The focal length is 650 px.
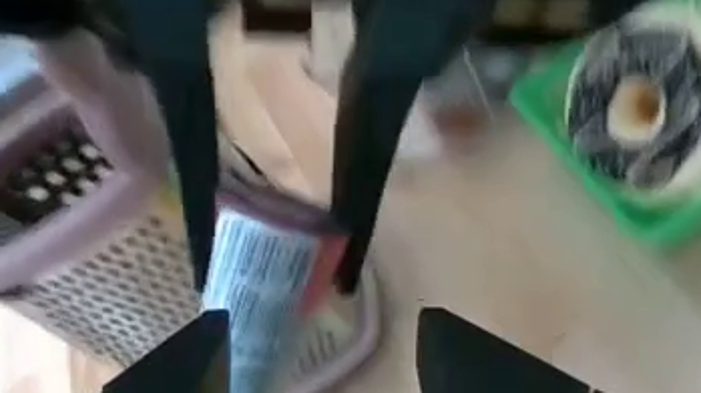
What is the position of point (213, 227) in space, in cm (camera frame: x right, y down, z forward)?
(-3.3, 0.7, 15.2)

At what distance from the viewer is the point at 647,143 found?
0.307 metres

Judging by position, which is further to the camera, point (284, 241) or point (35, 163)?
point (35, 163)

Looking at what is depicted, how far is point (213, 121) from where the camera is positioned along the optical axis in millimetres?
150

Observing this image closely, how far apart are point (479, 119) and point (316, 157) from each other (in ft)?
0.383

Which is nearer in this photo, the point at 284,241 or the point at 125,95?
the point at 284,241

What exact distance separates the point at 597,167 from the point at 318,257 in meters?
0.228

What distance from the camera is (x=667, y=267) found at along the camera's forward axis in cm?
34.1

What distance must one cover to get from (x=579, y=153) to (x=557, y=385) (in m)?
0.277

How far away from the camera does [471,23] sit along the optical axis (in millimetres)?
160

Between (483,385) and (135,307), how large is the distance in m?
0.234

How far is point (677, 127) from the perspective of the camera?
29.5 cm

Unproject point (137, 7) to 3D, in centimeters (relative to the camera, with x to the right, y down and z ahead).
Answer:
(-4.8, -4.2, 14.2)

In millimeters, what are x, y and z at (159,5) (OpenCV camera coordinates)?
(-43, -43, 143)

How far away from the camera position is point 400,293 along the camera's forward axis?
15.47 inches

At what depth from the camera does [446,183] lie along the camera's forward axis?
0.417m

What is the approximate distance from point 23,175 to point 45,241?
0.066 m

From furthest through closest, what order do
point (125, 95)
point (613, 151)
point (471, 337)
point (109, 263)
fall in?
point (613, 151) → point (109, 263) → point (125, 95) → point (471, 337)

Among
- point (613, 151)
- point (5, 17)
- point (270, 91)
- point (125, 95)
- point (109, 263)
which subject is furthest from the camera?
point (270, 91)

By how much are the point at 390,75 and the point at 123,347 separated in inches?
8.86

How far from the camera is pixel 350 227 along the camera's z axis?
0.155 meters

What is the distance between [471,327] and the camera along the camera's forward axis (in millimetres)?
99

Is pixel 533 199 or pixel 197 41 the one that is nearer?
pixel 197 41
